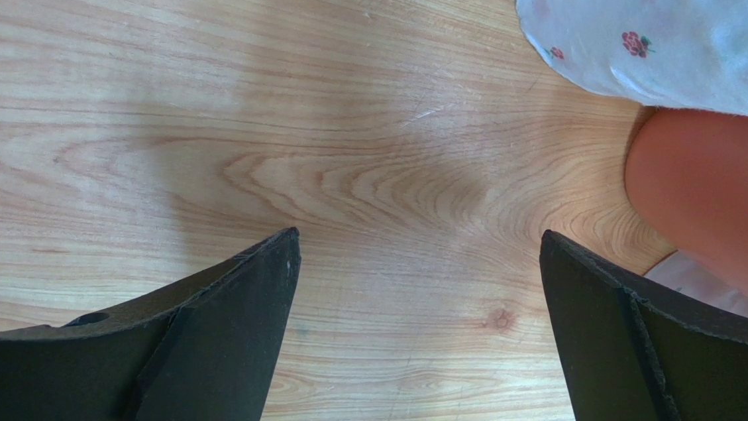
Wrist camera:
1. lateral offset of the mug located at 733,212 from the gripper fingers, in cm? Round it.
Should be 10 centimeters to the right.
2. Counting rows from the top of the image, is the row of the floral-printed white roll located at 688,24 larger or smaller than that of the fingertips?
The row number is smaller for the floral-printed white roll located at 688,24.
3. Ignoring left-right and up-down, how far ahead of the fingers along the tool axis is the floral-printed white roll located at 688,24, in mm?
About 11 millimeters.
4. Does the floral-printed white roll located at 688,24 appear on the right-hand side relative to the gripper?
Yes.
